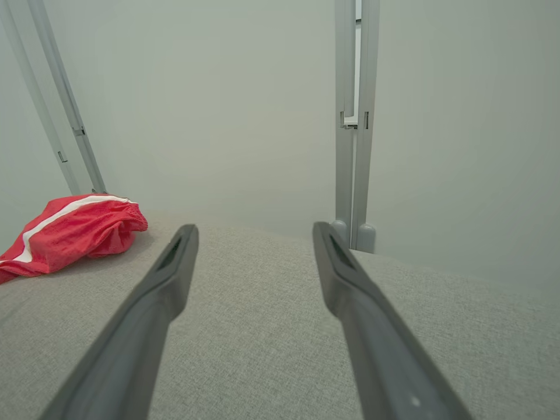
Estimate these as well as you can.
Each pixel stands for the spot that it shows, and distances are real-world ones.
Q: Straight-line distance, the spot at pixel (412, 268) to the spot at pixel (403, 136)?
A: 32.7 cm or so.
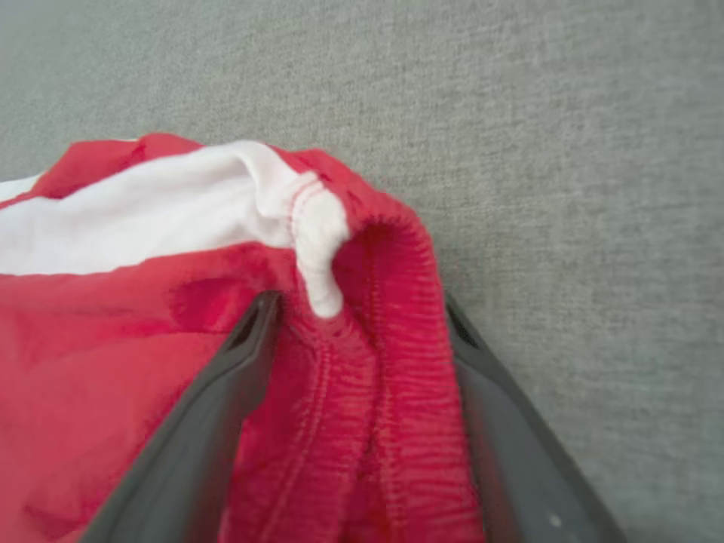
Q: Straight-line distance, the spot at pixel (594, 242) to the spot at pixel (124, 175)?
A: 12.6 cm or so.
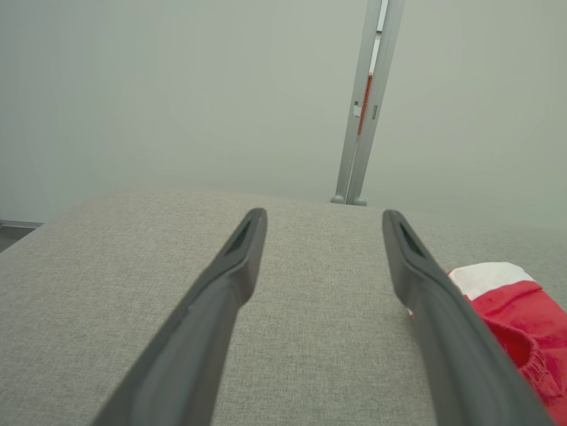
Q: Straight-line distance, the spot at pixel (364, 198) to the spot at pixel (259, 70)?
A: 44.4 cm or so.
